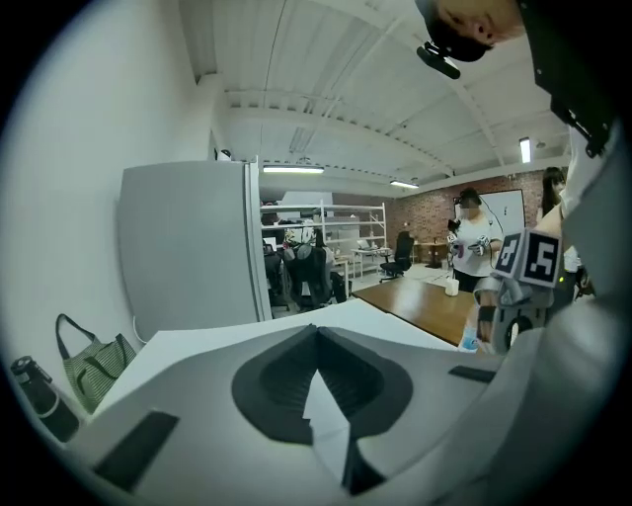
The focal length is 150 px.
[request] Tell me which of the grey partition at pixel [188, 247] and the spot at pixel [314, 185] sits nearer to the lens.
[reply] The grey partition at pixel [188, 247].
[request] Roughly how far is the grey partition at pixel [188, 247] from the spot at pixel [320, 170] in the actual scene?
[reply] 308cm.
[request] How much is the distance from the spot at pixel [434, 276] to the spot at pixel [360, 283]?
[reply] 201cm.
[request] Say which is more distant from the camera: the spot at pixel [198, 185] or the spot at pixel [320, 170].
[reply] The spot at pixel [320, 170].
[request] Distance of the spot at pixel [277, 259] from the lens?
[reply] 214cm.
